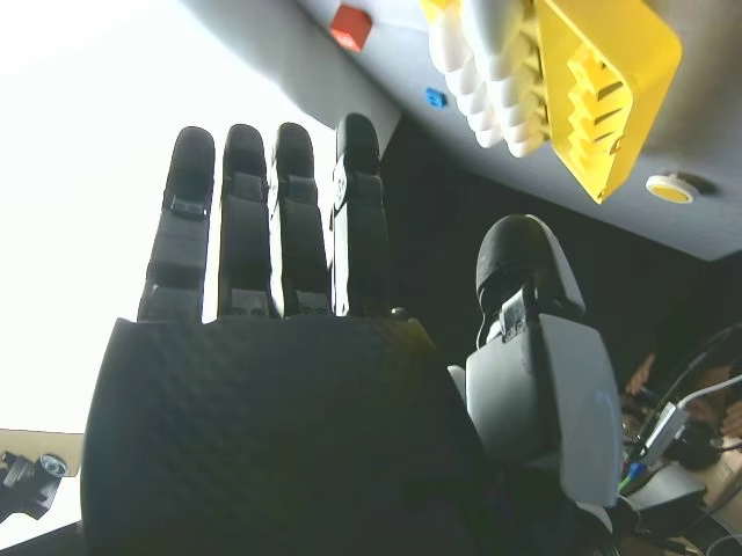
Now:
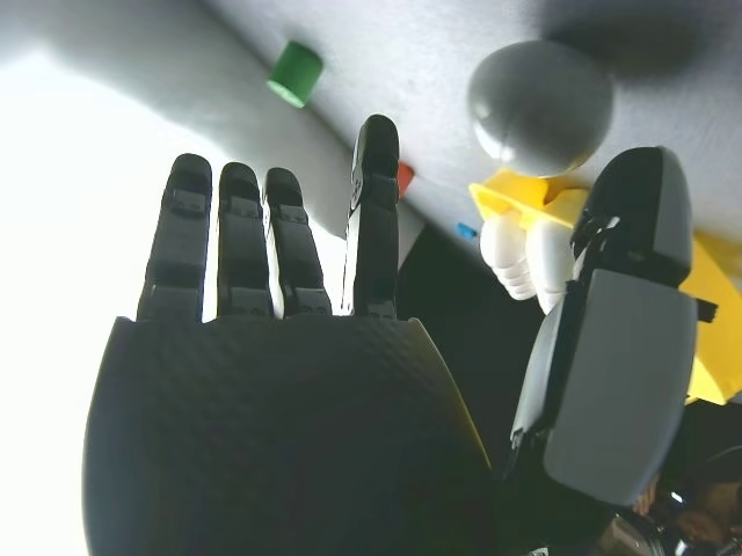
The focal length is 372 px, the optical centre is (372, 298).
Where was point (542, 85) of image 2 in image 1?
out of view
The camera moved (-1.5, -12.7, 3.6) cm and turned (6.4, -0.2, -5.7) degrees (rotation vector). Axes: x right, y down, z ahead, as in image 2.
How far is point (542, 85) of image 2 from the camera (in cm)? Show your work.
In image 1: out of view, so can't triangulate
Depth ≈ 11.5 cm
